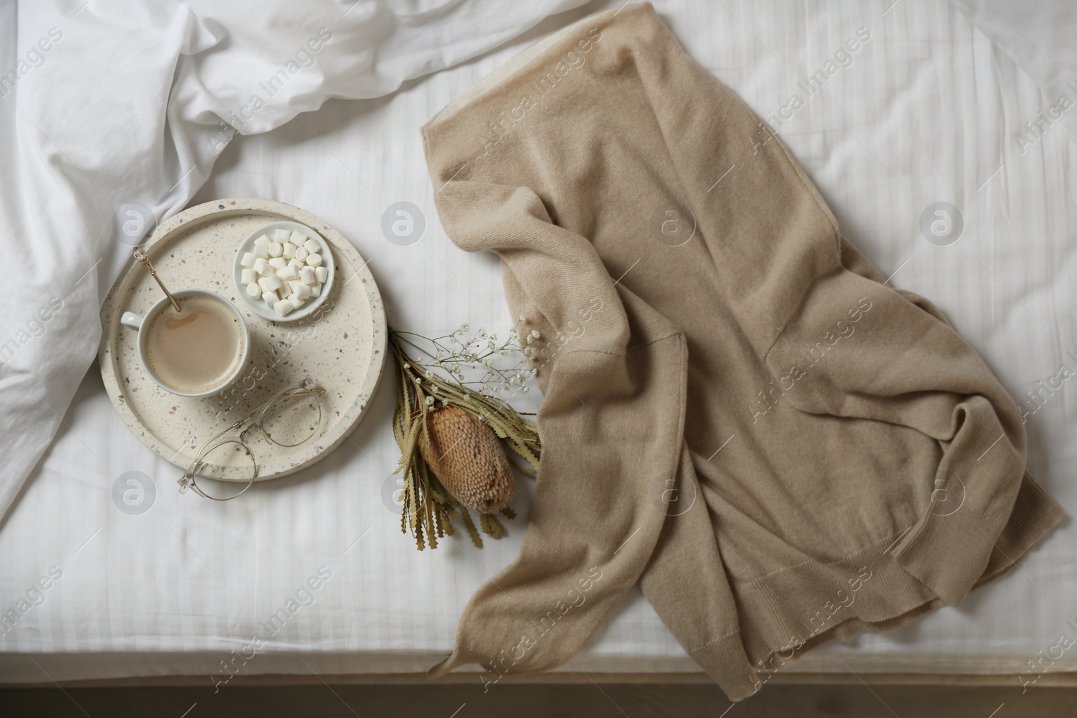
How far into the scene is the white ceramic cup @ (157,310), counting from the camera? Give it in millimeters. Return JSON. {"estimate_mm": 731}
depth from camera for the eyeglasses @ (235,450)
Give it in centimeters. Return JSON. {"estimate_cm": 77.0}
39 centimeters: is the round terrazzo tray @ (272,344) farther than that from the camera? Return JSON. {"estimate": true}
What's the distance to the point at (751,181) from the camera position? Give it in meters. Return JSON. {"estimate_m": 0.829}
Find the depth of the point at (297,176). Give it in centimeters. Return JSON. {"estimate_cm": 85.4}
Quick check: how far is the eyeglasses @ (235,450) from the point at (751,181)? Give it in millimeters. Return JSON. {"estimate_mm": 558}
